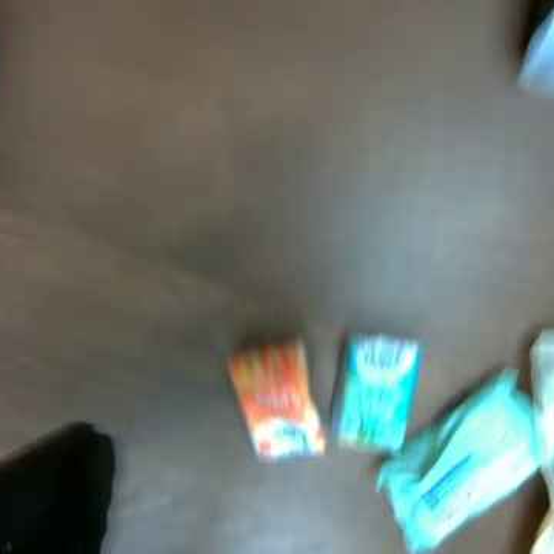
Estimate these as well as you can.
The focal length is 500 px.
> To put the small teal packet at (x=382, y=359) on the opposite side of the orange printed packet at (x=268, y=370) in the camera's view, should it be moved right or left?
Left.
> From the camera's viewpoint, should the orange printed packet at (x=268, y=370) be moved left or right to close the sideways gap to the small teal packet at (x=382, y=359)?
Right.
